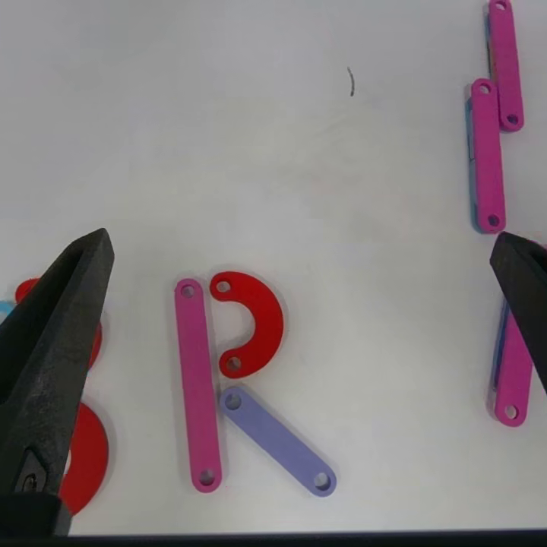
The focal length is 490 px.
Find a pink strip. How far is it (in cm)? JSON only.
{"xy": [197, 384], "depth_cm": 30.1}
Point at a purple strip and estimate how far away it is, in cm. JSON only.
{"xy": [274, 441], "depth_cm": 29.6}
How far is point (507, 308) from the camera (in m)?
0.337
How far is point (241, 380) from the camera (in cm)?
31.1
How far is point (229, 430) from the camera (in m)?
0.300
